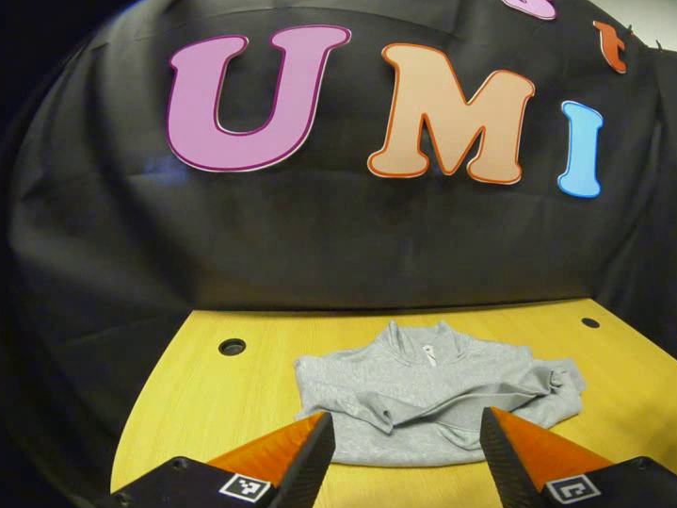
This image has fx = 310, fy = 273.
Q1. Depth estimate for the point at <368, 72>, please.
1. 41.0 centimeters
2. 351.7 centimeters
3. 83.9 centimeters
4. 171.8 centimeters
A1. 1. 41.0 centimeters

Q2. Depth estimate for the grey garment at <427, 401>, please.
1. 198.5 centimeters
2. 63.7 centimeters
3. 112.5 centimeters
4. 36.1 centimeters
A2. 4. 36.1 centimeters

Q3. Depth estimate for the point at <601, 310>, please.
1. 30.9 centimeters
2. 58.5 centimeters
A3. 2. 58.5 centimeters

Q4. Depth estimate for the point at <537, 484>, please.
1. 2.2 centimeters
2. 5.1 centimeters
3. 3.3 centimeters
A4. 2. 5.1 centimeters

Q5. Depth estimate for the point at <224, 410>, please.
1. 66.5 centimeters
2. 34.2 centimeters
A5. 2. 34.2 centimeters

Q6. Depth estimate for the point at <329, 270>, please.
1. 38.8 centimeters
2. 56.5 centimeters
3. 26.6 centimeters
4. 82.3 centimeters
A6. 2. 56.5 centimeters

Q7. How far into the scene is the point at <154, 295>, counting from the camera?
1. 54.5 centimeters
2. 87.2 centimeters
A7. 1. 54.5 centimeters

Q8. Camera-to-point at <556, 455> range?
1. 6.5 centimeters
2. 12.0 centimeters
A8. 1. 6.5 centimeters

